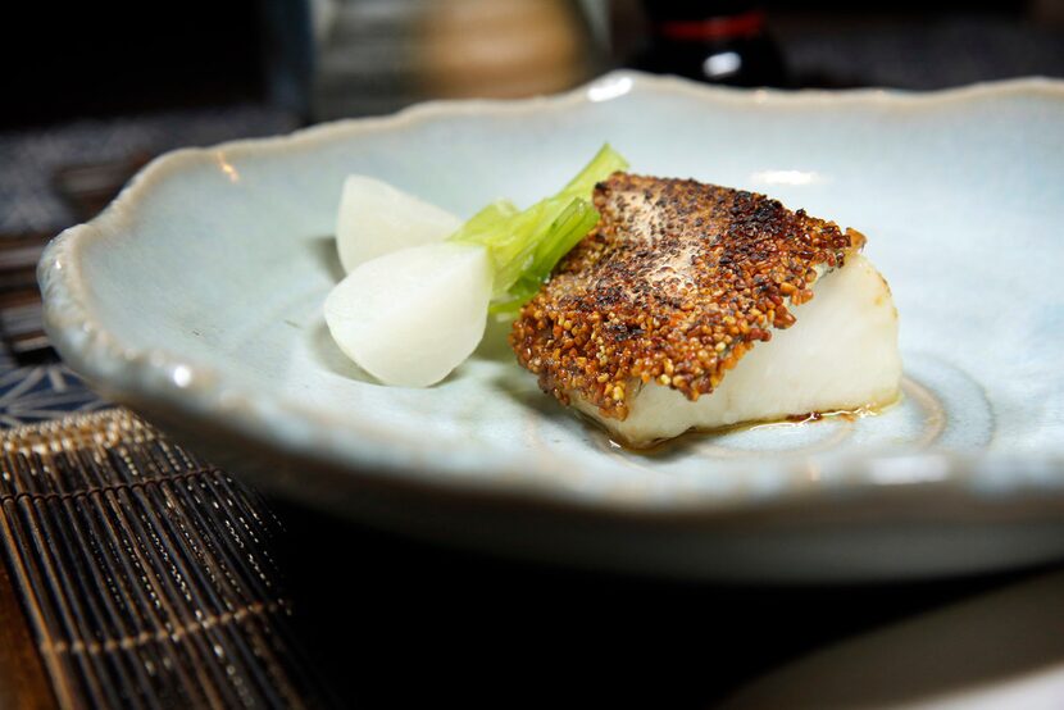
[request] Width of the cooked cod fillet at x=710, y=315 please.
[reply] The width of the cooked cod fillet at x=710, y=315 is 4.5 cm.
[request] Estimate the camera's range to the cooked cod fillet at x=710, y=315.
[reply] The z-distance from the camera to the cooked cod fillet at x=710, y=315 is 30.1 cm.
